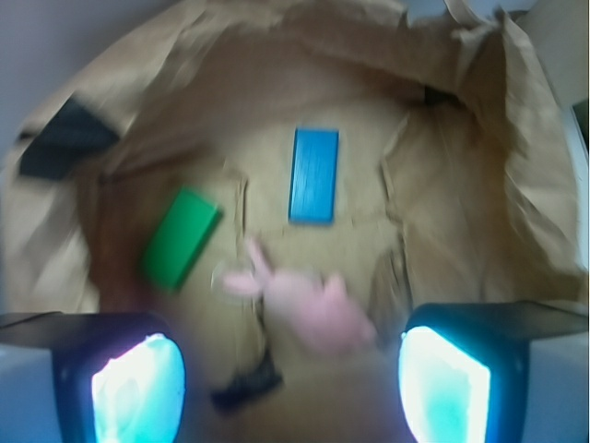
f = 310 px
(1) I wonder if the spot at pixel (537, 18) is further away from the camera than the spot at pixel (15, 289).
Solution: Yes
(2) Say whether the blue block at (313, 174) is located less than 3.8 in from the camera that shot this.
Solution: No
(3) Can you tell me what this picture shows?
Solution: A view from above, past two glowing gripper fingertips, of a blue block, a green block, a pink plush toy and some dark items on crumpled brown paper.
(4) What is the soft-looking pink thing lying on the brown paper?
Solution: A plush toy
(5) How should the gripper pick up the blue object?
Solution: Grip it across its narrow sides
